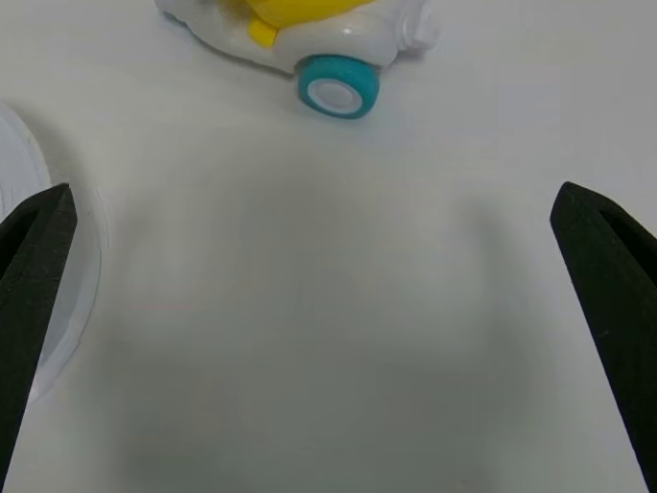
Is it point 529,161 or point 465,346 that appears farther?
point 529,161

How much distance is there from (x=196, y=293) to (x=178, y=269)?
0.010 m

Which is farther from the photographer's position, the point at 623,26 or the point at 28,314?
the point at 623,26

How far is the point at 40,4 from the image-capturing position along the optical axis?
0.229 metres

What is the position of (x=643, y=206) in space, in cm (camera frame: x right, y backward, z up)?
(9.6, -20.3, 1.2)

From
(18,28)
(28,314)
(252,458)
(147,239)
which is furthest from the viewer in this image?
(18,28)

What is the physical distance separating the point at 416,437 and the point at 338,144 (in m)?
0.095

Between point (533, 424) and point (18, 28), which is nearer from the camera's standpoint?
point (533, 424)

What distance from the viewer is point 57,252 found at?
0.107 meters

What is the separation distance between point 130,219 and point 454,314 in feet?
0.343

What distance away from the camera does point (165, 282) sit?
189 millimetres

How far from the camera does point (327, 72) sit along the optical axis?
18.7 cm

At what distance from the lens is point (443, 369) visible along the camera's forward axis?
7.16 inches

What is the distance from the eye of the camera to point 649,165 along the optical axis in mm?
208

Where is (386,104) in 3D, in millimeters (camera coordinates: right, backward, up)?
(19, -215, 49)

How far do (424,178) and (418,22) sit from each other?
0.159ft

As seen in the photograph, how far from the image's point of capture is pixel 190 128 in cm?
20.9

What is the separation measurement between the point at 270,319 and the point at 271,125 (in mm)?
68

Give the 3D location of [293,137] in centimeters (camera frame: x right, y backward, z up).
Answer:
(-1.2, -20.9, 3.7)

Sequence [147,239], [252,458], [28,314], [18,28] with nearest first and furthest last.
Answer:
[28,314] < [252,458] < [147,239] < [18,28]

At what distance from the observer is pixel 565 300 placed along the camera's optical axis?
0.626 feet

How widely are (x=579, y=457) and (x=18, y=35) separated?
0.769ft

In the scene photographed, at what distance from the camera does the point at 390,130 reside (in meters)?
0.211
